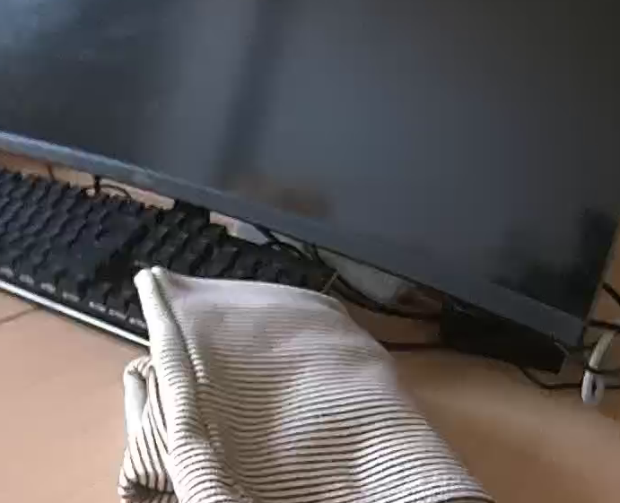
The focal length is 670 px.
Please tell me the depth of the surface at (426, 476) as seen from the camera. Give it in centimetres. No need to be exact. 26 centimetres
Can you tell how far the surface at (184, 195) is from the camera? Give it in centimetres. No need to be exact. 51 centimetres
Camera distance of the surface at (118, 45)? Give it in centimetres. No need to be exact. 52 centimetres
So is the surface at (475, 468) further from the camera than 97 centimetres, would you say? No
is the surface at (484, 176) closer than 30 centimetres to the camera No
